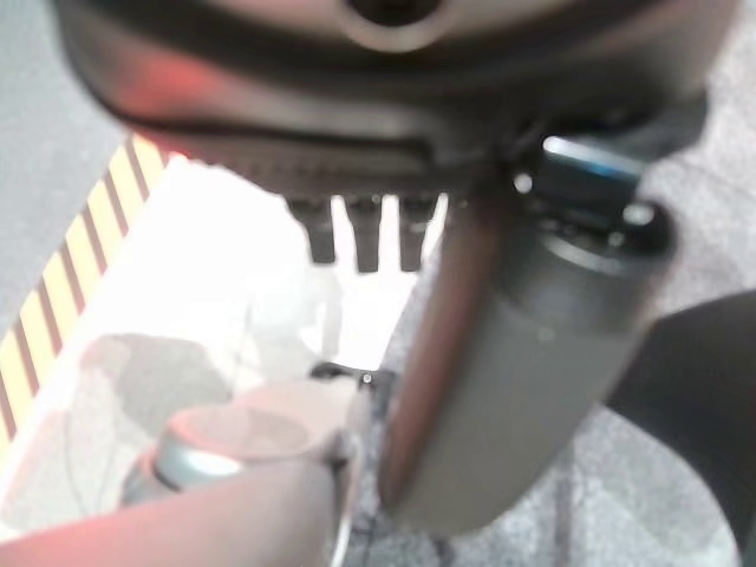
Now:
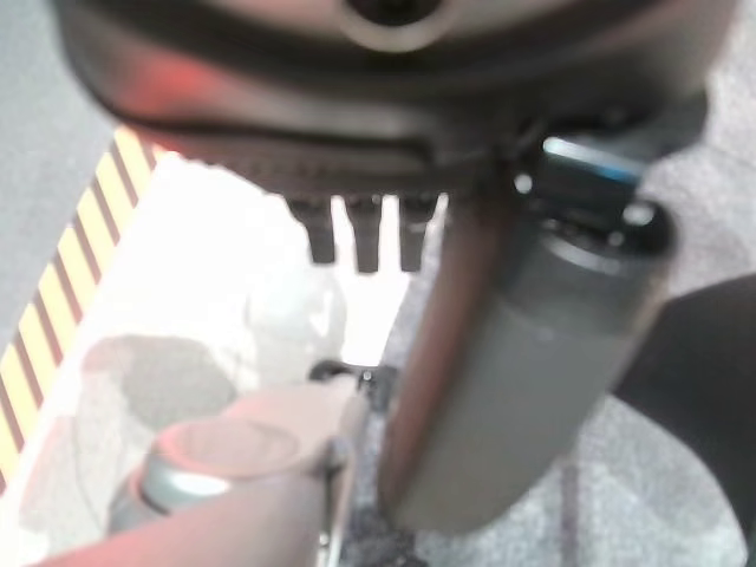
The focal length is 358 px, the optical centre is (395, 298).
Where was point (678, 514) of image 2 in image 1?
[671, 532]
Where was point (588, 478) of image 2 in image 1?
[582, 493]
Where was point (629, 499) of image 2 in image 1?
[622, 514]
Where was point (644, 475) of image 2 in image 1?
[638, 491]
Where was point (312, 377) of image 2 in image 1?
[314, 375]
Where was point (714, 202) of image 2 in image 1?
[710, 226]
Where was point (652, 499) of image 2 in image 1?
[645, 516]
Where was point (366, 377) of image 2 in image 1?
[366, 380]
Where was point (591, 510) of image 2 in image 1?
[584, 525]
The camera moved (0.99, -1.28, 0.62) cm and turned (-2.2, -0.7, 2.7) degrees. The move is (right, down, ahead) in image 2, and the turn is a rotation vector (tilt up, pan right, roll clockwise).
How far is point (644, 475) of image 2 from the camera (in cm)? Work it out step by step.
Match in image 1: (638, 491)
Lens distortion: small
With the camera's turn undone = (638, 491) rotated by (2.2, 0.7, -2.7) degrees = (648, 464)
Shift in y = 464 - 475 = -11 px
Pixels from centre = 464 - 298 = 166 px
Depth = (focal length * move down - pixels from centre * move ahead) / shift = (358 * (-1.28) - 166 * 0.62) / (-11) = (-458.24 - 102.92) / (-11) = -561.16 / (-11) = 51.0 cm
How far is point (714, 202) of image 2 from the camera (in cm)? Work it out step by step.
Match in image 1: (710, 226)
Lens distortion: small
With the camera's turn undone = (710, 226) rotated by (2.2, 0.7, -2.7) degrees = (717, 195)
Shift in y = 195 - 202 = -7 px, too small to triangulate
Depth by eye ~ 57.8 cm
